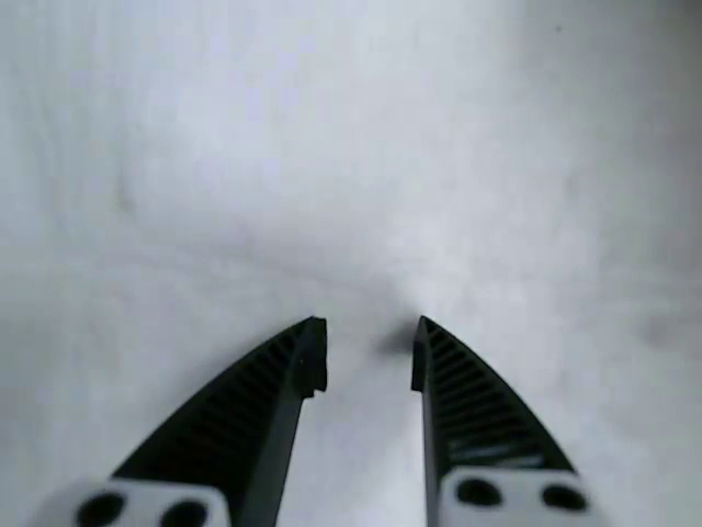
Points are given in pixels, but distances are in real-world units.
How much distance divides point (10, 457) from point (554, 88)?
19.2 cm

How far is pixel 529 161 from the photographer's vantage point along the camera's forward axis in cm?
14.1

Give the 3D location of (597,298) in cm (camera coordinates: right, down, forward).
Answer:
(7.3, 1.1, 14.7)

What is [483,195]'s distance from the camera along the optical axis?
0.142 meters

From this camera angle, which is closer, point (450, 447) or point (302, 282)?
point (450, 447)

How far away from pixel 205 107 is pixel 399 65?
54mm

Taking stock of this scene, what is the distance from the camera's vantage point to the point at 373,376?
15.1cm

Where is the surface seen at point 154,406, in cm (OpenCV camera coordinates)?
(-6.1, 4.4, 15.3)

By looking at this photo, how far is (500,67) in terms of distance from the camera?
136 millimetres

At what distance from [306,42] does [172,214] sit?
0.060 meters

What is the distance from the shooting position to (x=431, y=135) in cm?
14.0

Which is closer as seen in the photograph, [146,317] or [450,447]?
[450,447]

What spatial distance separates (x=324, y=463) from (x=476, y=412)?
0.234ft

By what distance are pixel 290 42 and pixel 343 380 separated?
9.7 centimetres

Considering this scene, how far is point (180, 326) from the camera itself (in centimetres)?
14.8

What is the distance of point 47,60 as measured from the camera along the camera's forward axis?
13.1cm

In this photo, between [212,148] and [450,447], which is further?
[212,148]

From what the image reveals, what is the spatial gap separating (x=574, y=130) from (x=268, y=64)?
8.6cm

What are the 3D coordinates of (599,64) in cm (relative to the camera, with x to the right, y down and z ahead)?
(6.7, -5.4, 13.4)

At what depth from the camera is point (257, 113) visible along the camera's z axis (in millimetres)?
136

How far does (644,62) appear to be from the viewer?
0.133 m
